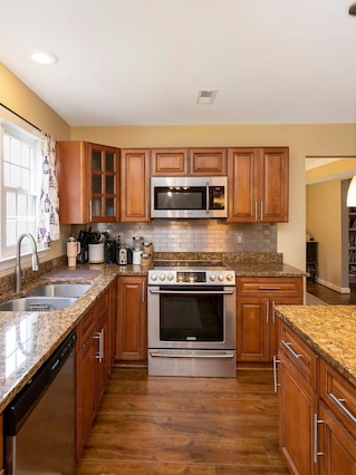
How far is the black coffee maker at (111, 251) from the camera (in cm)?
365.0
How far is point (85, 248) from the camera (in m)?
3.652
